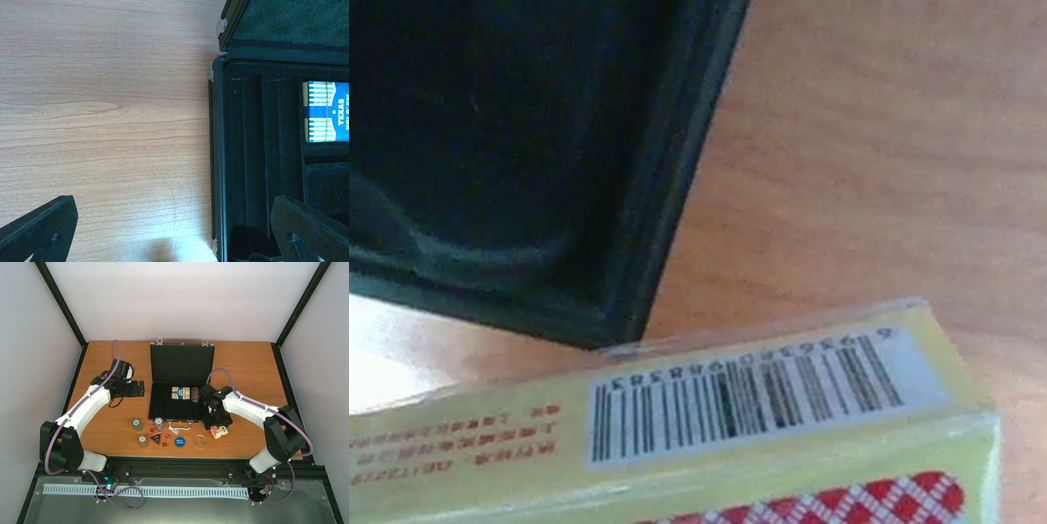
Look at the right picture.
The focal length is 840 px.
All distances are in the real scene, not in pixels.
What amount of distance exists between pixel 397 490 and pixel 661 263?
1.38 inches

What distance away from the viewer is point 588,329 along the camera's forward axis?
8.7 cm

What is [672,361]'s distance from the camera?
0.08 metres

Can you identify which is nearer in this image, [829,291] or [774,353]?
[774,353]

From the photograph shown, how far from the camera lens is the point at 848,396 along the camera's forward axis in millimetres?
69

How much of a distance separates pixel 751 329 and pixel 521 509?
0.07 meters

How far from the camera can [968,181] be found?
0.391 ft

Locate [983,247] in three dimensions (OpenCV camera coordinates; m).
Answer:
(0.041, -0.002, 0.123)

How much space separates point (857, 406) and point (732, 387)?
1.1cm

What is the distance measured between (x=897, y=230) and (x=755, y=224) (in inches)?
0.79

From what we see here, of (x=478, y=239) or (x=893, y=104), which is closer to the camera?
(x=478, y=239)

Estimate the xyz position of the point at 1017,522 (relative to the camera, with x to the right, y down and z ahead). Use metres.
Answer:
(0.054, 0.044, 0.141)

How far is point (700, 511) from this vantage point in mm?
64

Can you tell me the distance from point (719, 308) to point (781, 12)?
4.1cm

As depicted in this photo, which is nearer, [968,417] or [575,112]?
[968,417]

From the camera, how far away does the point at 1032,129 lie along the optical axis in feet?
0.39

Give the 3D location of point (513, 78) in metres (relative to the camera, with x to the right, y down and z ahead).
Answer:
(-0.020, -0.020, 0.094)

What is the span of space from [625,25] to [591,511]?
0.169ft

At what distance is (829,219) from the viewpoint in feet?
0.39

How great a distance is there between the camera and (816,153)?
11.6 centimetres

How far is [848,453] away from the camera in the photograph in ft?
0.21

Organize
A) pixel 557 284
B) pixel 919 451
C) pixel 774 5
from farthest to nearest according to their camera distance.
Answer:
pixel 774 5 → pixel 557 284 → pixel 919 451

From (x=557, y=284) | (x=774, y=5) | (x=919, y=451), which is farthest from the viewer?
(x=774, y=5)
